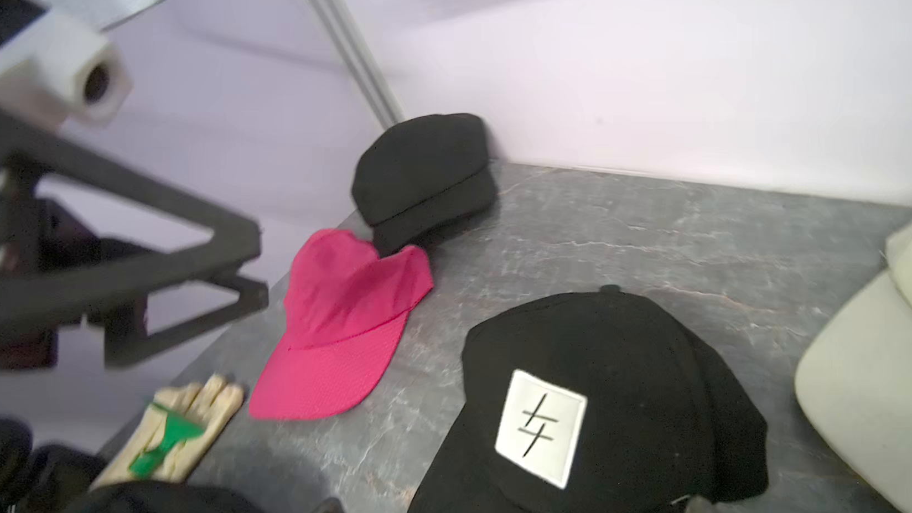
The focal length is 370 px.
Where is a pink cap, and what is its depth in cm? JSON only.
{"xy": [353, 295], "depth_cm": 37.5}
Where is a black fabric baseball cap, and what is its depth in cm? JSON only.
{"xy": [608, 422], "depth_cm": 18.7}
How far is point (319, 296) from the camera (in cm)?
37.9
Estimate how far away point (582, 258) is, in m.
0.360
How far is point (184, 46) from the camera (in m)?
0.454
